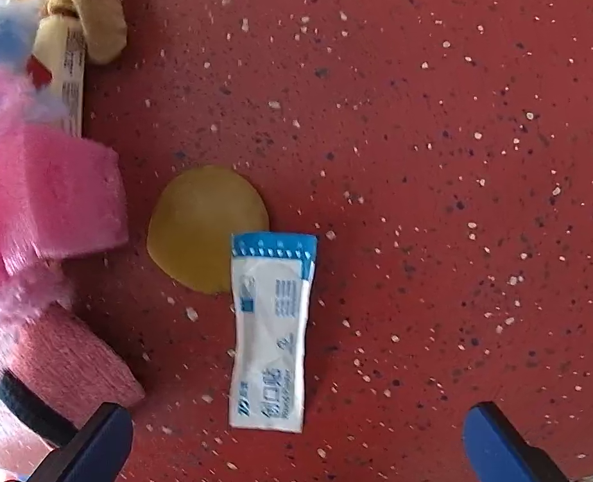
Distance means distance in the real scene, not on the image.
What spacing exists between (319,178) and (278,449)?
17.0 centimetres

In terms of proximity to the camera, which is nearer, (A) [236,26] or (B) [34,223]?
(B) [34,223]

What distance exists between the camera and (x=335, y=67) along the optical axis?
8.53 inches

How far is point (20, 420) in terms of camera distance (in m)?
0.178

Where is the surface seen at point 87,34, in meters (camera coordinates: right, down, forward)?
(-0.125, -0.131, 0.194)

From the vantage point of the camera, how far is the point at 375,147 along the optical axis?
21.7 cm

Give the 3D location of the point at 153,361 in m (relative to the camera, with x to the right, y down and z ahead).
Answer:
(-0.094, 0.076, 0.236)

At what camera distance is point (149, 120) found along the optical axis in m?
0.229

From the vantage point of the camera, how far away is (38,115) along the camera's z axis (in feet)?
0.525

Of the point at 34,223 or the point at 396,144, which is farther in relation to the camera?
the point at 396,144

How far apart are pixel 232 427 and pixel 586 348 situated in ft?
0.803

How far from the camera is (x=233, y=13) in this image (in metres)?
0.220

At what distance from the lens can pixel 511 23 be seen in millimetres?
202

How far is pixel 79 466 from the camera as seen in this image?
71mm

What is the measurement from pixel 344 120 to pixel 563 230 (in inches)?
5.95

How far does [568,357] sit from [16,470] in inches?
19.24

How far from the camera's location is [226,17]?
221 millimetres

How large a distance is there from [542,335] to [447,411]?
79mm

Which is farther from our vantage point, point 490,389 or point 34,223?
point 490,389

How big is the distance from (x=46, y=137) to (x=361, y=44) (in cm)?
17.8

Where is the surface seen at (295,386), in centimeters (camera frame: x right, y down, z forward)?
(-0.1, 8.3, 21.6)
